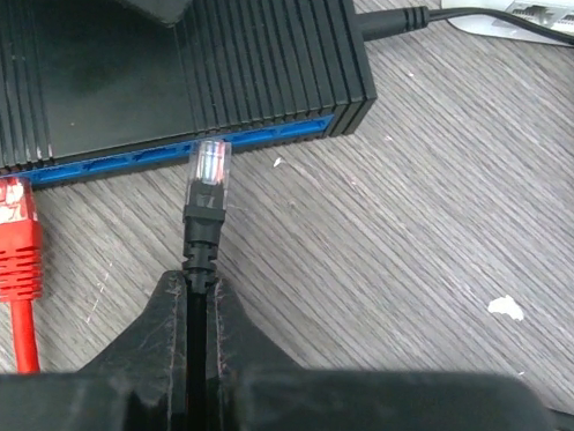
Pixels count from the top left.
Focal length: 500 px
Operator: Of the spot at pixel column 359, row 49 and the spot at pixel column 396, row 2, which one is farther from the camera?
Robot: spot at pixel column 396, row 2
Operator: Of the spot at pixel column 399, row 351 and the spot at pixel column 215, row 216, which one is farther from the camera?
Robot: spot at pixel column 399, row 351
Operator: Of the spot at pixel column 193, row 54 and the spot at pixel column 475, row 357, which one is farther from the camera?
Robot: spot at pixel column 475, row 357
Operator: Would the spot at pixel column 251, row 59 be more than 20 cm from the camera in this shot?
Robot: No
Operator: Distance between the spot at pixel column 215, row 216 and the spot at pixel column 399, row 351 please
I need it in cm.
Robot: 7
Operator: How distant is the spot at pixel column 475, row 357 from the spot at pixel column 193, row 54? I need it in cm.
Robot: 12
